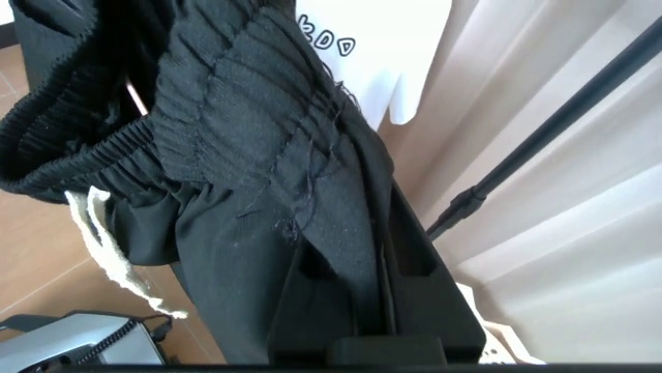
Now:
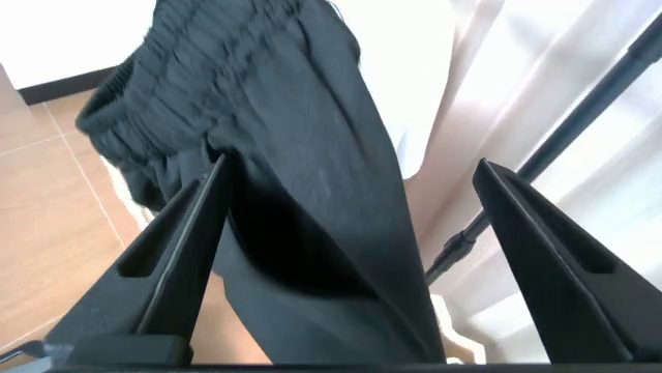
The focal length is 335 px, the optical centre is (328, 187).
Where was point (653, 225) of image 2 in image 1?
[652, 174]
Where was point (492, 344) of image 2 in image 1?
[479, 287]
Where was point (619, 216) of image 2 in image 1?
[618, 165]
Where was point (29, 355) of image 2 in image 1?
[15, 330]
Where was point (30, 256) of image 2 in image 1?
[1, 227]
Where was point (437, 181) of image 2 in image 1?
[430, 133]
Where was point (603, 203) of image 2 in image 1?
[604, 153]
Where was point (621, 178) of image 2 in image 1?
[626, 127]
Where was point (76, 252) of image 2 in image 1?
[52, 220]
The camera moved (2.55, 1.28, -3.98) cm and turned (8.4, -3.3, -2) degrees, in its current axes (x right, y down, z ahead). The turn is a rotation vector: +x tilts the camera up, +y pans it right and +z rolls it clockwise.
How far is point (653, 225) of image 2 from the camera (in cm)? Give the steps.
In image 1: (652, 174)
Lens distortion: small
With the camera's turn undone = (652, 174) rotated by (-8.4, 3.3, 2) degrees = (694, 236)
Shift in x = 694 − 653 = 41 px
Pixels from centre = 694 − 328 = 366 px
Depth = (focal length × move right − pixels from centre × move ahead) ÷ shift = (335 × 2.55 − 366 × (-3.98)) ÷ 41 = (854.25 − (-1456.68)) ÷ 41 = 2310.93 ÷ 41 = 56.4 cm
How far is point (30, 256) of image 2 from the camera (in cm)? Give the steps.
In image 1: (1, 227)
Lens distortion: small
With the camera's turn undone = (1, 227) rotated by (-8.4, 3.3, 2) degrees = (27, 264)
Shift in y = 264 − 256 = 8 px, too small to triangulate
Depth by eye ≈ 109.4 cm
